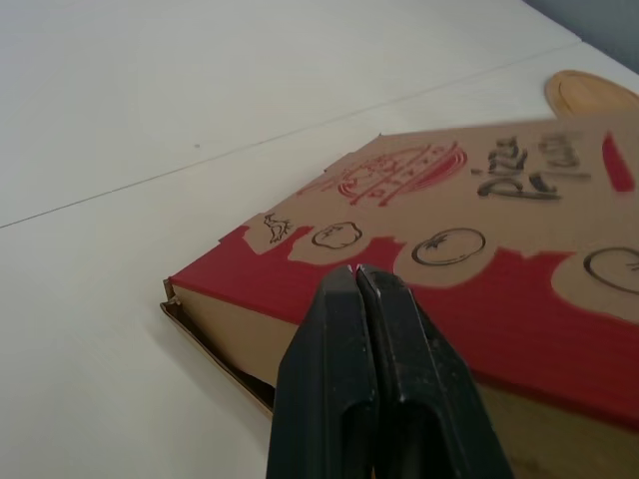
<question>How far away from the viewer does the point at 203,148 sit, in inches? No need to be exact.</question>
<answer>Depth: 11 inches.</answer>
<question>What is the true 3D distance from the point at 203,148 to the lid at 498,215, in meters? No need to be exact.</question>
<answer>I'd say 0.22 meters.</answer>
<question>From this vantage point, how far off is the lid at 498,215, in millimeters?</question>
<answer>About 134 millimeters.</answer>
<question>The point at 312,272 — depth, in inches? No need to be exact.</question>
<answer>Roughly 5 inches.</answer>
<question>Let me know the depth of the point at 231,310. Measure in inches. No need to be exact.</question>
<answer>It's 6 inches away.</answer>
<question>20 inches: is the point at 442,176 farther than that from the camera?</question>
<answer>No.</answer>
